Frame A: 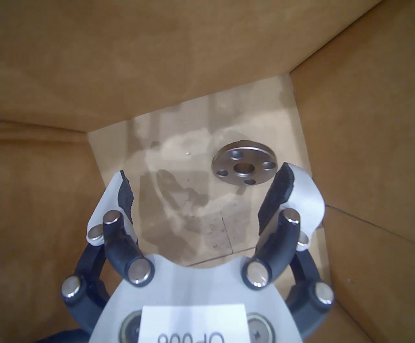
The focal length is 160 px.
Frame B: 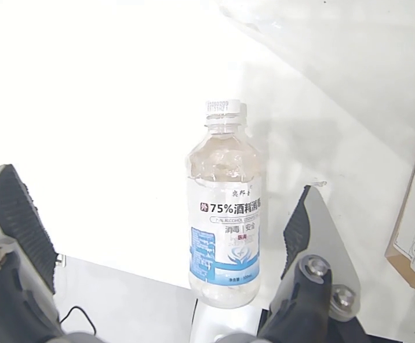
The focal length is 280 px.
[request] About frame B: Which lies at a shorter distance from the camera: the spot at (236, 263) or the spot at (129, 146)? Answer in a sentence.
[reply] Of the two, the spot at (236, 263) and the spot at (129, 146), the one nearest the camera is the spot at (236, 263).
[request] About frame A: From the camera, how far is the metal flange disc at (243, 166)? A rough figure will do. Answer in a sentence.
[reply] The camera is separated from the metal flange disc at (243, 166) by 6in.
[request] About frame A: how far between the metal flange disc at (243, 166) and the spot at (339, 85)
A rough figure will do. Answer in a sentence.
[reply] The metal flange disc at (243, 166) and the spot at (339, 85) are 4in apart.
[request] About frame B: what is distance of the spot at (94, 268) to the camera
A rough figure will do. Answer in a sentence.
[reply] The spot at (94, 268) sits 42in from the camera.
